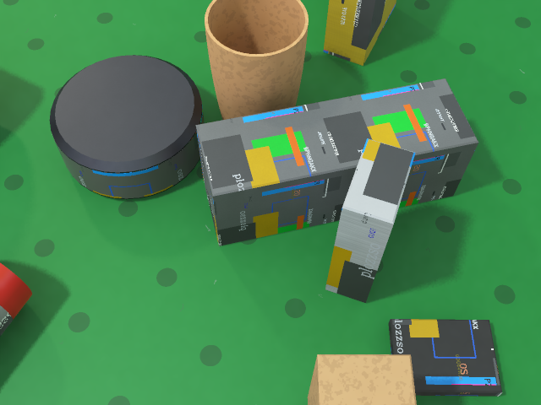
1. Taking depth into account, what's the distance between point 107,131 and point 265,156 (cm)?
9.2
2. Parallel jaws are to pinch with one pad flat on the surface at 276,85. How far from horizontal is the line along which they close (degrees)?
3
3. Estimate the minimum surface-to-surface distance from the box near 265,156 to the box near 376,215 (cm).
0.6
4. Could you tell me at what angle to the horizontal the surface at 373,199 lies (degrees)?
0
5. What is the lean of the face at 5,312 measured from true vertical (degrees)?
8
